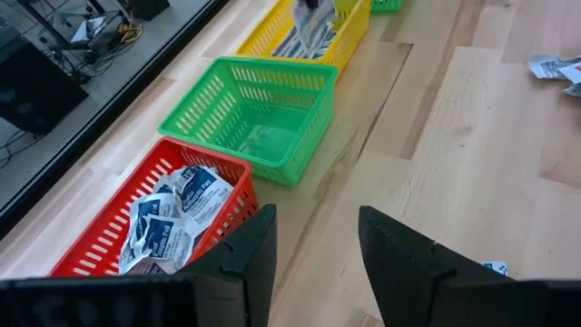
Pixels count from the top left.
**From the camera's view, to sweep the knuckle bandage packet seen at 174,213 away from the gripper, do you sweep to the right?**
No

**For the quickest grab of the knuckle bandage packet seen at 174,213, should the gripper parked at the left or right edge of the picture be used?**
Left

